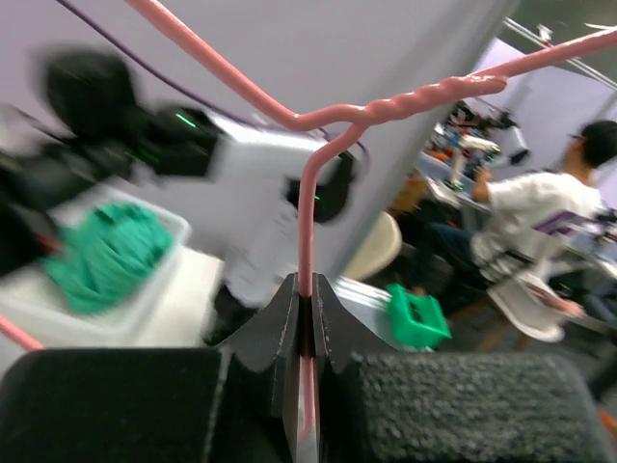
Let me know the depth of the surface at x=367, y=321. I need it in millimetres.
approx. 1012 mm
The surface at x=354, y=271 is how far from the camera in millimetres?
approx. 1518 mm
How far away does the surface at x=497, y=176 sit from the point where this was shot in millimetres?
approx. 2809 mm
